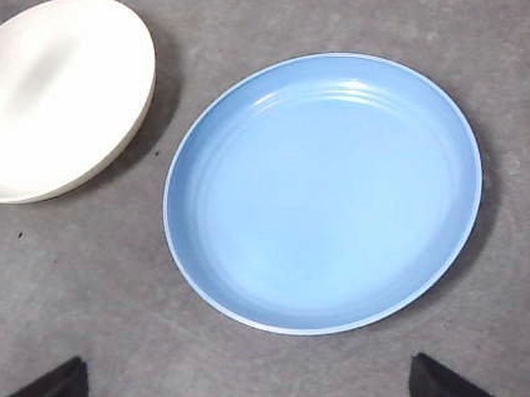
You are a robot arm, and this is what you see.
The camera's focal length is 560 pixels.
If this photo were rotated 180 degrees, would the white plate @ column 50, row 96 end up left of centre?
No.

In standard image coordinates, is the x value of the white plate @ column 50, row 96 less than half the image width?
Yes.

